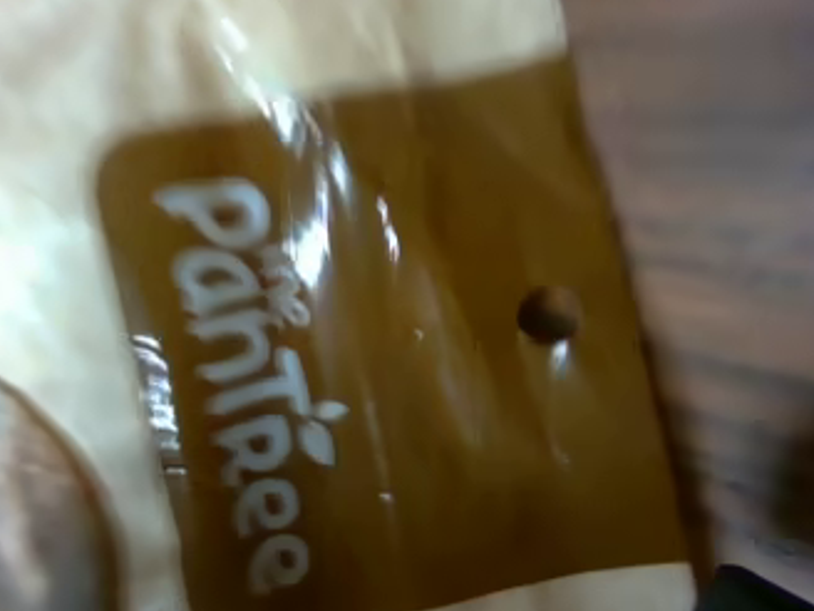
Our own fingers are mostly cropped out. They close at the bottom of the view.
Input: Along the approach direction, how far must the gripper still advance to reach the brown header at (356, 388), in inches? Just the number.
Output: 1.3
